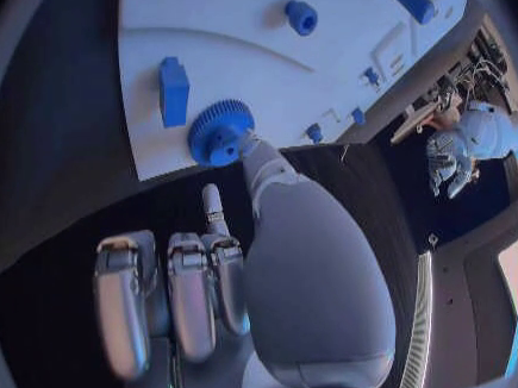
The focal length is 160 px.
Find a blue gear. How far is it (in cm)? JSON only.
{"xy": [219, 130], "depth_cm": 11.4}
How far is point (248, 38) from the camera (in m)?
0.07
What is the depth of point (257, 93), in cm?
12.0
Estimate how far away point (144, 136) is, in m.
0.09
